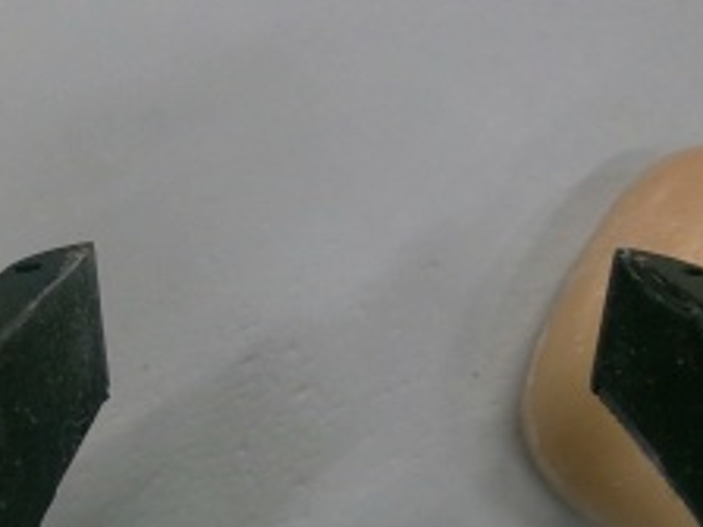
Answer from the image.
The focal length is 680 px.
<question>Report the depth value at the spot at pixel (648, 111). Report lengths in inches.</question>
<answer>Looks like 7.2 in.</answer>
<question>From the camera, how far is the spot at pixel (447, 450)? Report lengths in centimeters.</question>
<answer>I'd say 13.6 cm.</answer>
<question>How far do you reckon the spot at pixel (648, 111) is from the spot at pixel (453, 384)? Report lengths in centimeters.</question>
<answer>My estimate is 9.4 cm.</answer>
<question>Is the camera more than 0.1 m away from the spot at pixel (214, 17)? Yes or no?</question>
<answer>Yes</answer>
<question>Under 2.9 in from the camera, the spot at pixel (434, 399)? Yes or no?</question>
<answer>No</answer>
